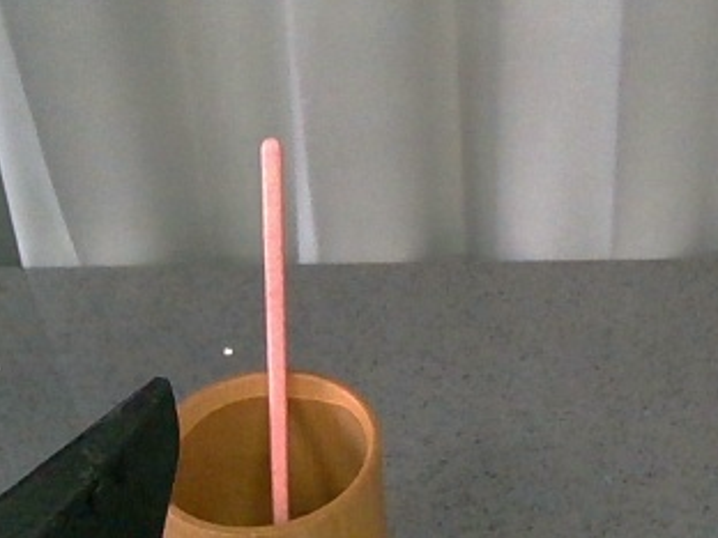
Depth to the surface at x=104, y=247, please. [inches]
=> 26.6 in
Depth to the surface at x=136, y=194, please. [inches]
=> 25.7 in
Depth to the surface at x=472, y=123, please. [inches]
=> 24.5 in
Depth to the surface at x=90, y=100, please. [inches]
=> 23.9 in
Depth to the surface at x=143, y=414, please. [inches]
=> 3.7 in
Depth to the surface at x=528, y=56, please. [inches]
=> 22.5 in
